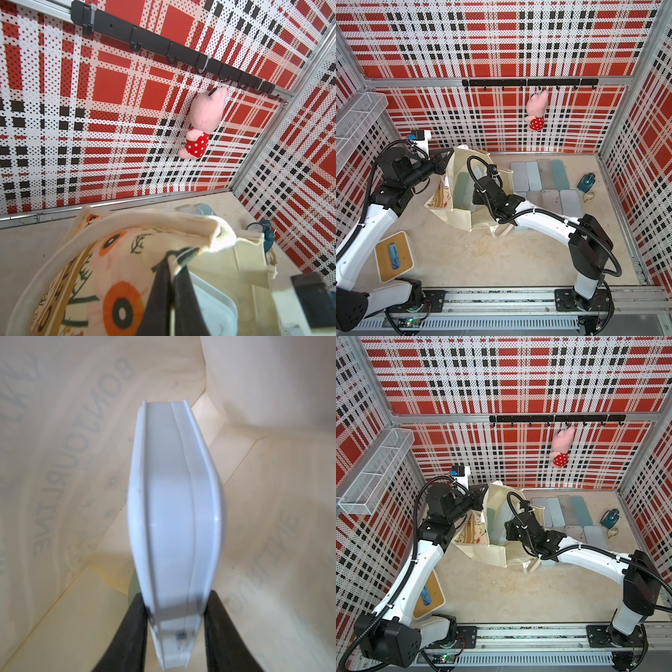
What's the z-distance of the pale pencil case @ (173, 510) from the camera? Measure in meters.
Answer: It's about 0.062 meters away.
Now determine: the surface at (223, 602) or the surface at (158, 630), which is farther from the camera?
Answer: I'd go with the surface at (223, 602).
The pale pencil case @ (173, 510) to the surface at (205, 533), how far? Measure in meters.
Answer: Roughly 0.013 meters in a straight line.
How much distance separates the camera from the surface at (132, 485)? Measure in meters.
Answer: It's 0.063 meters away.
